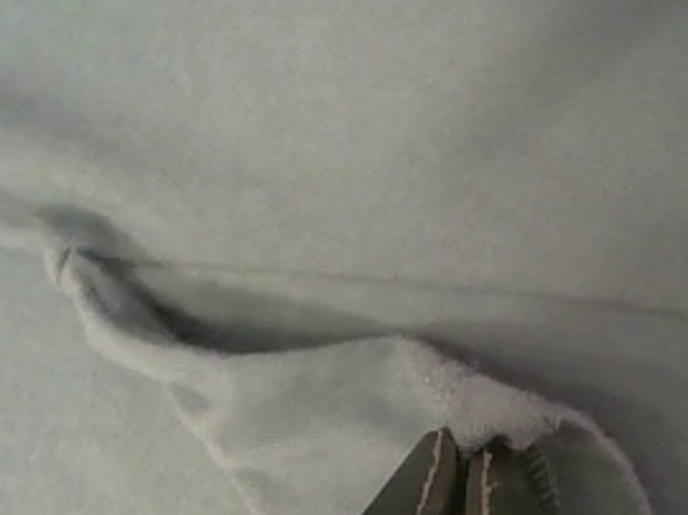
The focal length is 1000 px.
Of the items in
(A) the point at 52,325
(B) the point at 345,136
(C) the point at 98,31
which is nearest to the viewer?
(B) the point at 345,136

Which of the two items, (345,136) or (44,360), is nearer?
(345,136)

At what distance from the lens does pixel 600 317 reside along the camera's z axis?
0.475 ft

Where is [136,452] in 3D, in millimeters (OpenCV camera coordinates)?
(-40, 38, 201)

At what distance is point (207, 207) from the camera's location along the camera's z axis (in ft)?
0.589

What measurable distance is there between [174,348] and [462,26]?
0.254 ft

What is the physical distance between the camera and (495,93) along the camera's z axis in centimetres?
14.8

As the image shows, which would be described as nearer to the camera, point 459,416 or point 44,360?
point 459,416

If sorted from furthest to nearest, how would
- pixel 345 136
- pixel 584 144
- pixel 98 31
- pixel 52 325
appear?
pixel 52 325
pixel 98 31
pixel 345 136
pixel 584 144

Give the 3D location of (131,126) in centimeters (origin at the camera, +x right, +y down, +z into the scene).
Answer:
(-3.6, -2.2, 18.5)

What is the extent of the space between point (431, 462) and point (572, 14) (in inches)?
2.57

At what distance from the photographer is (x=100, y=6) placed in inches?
7.27

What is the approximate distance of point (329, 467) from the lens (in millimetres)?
175

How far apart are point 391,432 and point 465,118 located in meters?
0.052

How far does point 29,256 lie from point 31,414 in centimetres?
3.3

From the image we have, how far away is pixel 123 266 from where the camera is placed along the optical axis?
0.193 m

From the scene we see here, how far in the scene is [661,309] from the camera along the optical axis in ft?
0.458

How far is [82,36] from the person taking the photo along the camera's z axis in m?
0.188

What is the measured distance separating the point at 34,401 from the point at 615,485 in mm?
124

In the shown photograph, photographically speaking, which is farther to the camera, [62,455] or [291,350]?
[62,455]

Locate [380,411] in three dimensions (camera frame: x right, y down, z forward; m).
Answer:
(0.006, 0.026, 0.165)

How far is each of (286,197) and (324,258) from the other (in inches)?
0.47

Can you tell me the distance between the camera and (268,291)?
0.580 feet
